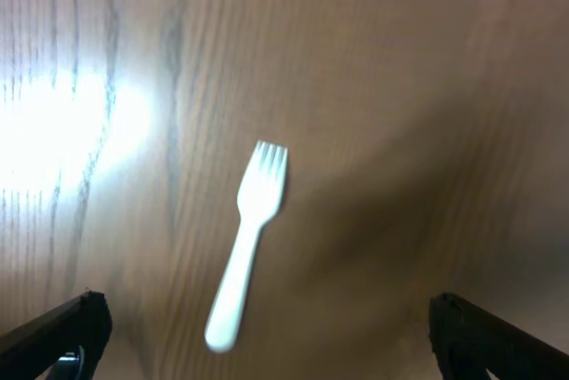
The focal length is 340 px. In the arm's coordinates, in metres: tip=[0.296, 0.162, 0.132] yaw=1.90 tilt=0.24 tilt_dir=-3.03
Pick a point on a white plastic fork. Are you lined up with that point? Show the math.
White plastic fork: at (259, 193)
Going straight down, the gripper lands at: (250, 194)
Offset right in the picture ≈ 0.006 m
Offset up in the picture ≈ 0.000 m
Picture right, in the arm's axes = (cos(yaw), sin(yaw)) = (cos(1.90), sin(1.90)) = (-0.323, 0.946)
Picture up, in the arm's axes = (-sin(yaw), cos(yaw)) = (-0.946, -0.323)
Move = offset right · picture right + offset up · picture up = 0.006 · (-0.323, 0.946) + 0.000 · (-0.946, -0.323) = (-0.002, 0.006) m
Target = tip + move = (0.296, 0.162) + (-0.002, 0.006) = (0.294, 0.168) m
Distance to move = √((-0.002)² + 0.006²) = 0.006 m
Lined up (within 0.02 m)? 0.006 < 0.02, so yes
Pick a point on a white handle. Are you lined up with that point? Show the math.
White handle: at (222, 326)
Going straight down, the gripper lands at: (250, 194)
Offset right in the picture ≈ -0.021 m
Offset up in the picture ≈ -0.103 m
Picture right, in the arm's axes = (cos(yaw), sin(yaw)) = (cos(1.90), sin(1.90)) = (-0.323, 0.946)
Picture up, in the arm's axes = (-sin(yaw), cos(yaw)) = (-0.946, -0.323)
Move = offset right · picture right + offset up · picture up = -0.021 · (-0.323, 0.946) + (-0.103) · (-0.946, -0.323) = (0.104, 0.013) m
Target = tip + move = (0.296, 0.162) + (0.104, 0.013) = (0.400, 0.175) m
Distance to move = √(0.104² + 0.013²) = 0.105 m
Lined up (within 0.02 m)? 0.105 ≥ 0.02, so no
